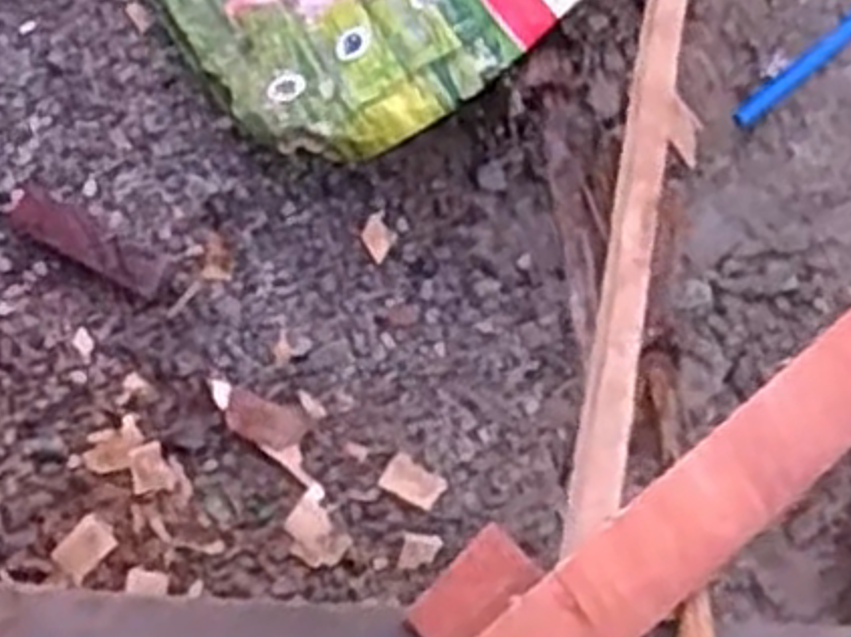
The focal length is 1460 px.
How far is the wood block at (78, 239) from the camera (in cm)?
169.5
